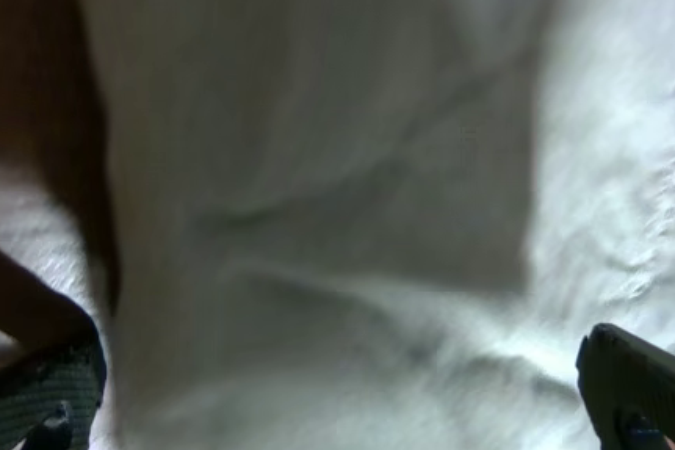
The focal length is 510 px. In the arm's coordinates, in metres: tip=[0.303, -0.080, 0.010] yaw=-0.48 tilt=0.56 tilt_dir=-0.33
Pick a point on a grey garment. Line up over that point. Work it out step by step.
Grey garment: at (467, 94)
Spot straight below the gripper: (280, 290)
Offset right in the picture ≈ 0.051 m
Offset up in the picture ≈ 0.039 m
Picture right, in the arm's axes = (cos(yaw), sin(yaw)) = (cos(-0.48), sin(-0.48)) = (0.887, -0.462)
Picture up, in the arm's axes = (-sin(yaw), cos(yaw)) = (0.462, 0.887)
Move = offset right × picture right + offset up × picture up = 0.051 × (0.887, -0.462) + 0.039 × (0.462, 0.887) = (0.063, 0.011) m
Target = tip + move = (0.303, -0.080) + (0.063, 0.011) = (0.366, -0.069) m
Length of the move = √(0.063² + 0.011²) = 0.064 m
Lined up before moving (within 0.02 m)? 0.064 ≥ 0.02, so no
